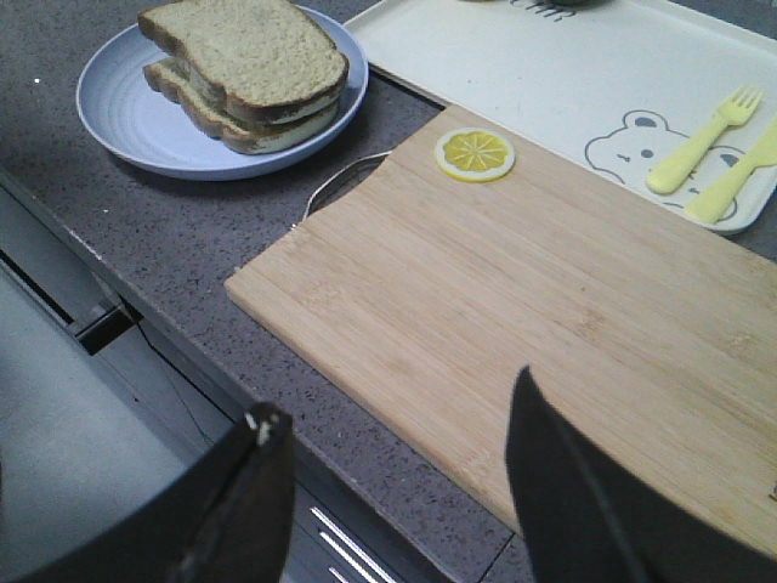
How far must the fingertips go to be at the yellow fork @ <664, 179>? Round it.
39 cm

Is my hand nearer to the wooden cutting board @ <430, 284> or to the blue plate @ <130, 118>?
the wooden cutting board

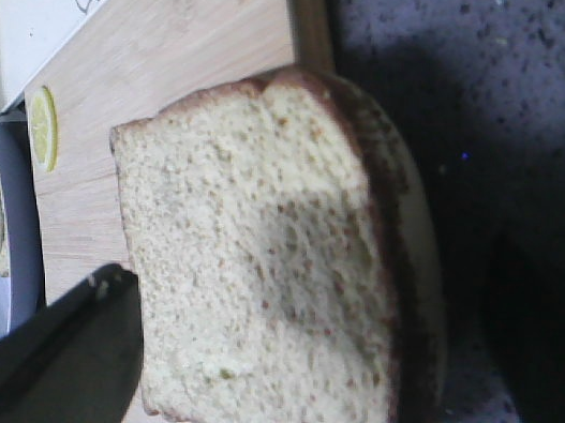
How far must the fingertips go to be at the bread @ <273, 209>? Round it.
3 cm

